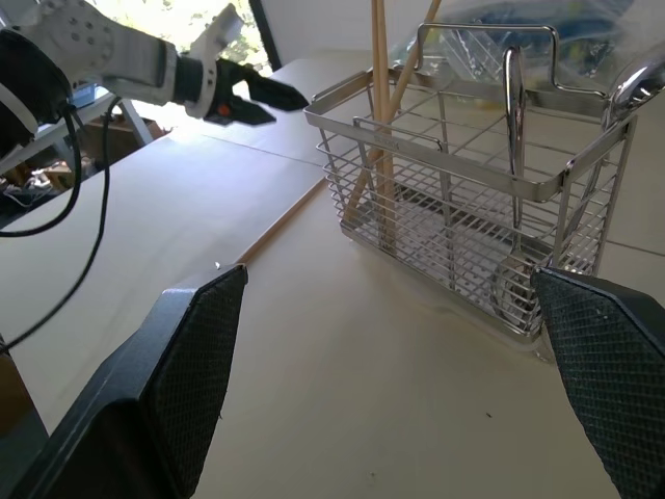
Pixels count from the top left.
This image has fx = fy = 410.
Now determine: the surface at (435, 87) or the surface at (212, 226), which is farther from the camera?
The surface at (212, 226) lies farther out.

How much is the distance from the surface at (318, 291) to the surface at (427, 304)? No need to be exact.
10 cm or so.

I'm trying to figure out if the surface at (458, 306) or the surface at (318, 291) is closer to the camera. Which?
The closer one is the surface at (458, 306).

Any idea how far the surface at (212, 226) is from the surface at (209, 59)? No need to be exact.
Around 19 cm.

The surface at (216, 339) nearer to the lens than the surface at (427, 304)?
yes

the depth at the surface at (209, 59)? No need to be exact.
I'd estimate 39 cm.

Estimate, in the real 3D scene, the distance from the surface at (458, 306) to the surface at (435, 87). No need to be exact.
Roughly 17 cm in a straight line.

